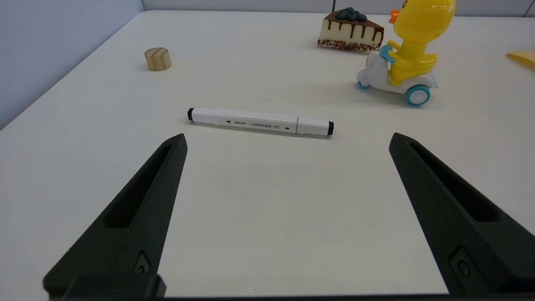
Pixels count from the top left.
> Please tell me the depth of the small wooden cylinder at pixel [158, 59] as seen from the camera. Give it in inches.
14.6 in
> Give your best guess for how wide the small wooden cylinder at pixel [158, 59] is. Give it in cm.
3.3 cm
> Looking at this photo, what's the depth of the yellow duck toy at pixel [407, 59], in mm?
294 mm
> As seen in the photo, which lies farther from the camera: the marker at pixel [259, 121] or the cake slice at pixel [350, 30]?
the cake slice
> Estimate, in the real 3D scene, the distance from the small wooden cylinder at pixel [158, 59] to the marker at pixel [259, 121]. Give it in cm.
19.6 cm
